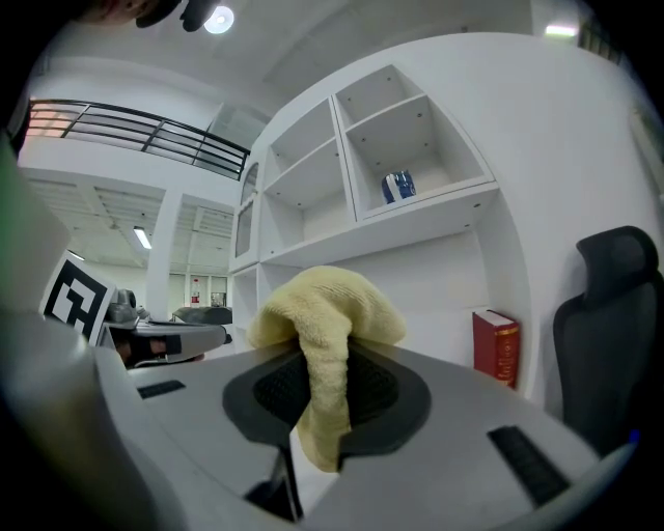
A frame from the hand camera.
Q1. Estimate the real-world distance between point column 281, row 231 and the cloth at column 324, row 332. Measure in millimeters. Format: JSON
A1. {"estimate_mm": 654}

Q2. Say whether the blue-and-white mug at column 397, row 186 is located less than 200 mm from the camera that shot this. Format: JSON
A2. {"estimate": false}

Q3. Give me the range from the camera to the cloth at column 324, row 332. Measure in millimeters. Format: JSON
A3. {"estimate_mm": 77}

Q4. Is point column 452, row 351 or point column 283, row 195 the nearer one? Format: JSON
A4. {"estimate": "point column 452, row 351"}

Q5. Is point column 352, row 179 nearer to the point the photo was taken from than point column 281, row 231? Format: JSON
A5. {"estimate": true}

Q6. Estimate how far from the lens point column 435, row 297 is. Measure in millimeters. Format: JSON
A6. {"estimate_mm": 426}

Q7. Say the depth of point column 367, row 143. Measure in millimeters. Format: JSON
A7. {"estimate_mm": 421}

